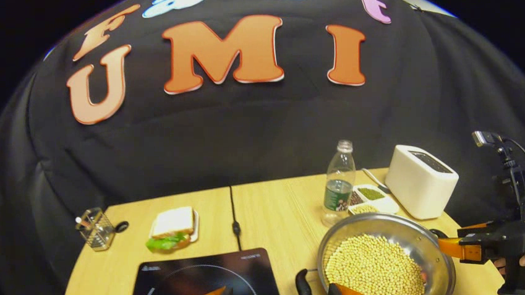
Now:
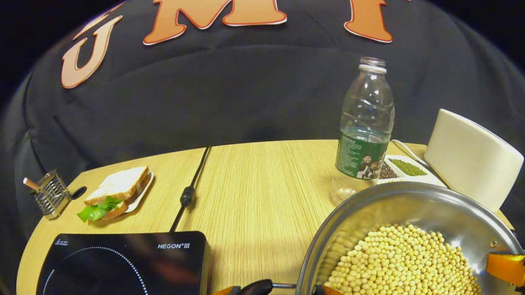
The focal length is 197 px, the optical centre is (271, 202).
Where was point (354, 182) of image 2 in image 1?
[334, 211]
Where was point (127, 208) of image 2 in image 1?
[190, 239]
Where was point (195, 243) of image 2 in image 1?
[260, 254]
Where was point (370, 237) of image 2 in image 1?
[343, 244]
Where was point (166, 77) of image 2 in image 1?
[191, 132]
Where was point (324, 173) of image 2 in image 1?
[315, 204]
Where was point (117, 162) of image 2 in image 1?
[146, 198]
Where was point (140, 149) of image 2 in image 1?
[165, 188]
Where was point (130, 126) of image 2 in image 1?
[160, 169]
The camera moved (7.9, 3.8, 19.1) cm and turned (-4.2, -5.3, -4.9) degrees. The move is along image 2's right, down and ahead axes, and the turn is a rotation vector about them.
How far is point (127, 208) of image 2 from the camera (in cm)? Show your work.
In image 1: (190, 239)
Lens distortion: too large to triangulate
Estimated depth ~ 27.2 cm
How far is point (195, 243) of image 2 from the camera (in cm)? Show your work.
In image 1: (260, 254)
Lens distortion: too large to triangulate
Estimated depth ~ 18.1 cm
